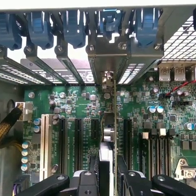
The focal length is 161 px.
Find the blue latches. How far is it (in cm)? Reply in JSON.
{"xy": [74, 24], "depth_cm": 8.7}
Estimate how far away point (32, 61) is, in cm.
11.6
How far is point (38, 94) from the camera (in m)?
0.215
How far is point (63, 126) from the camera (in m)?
0.205
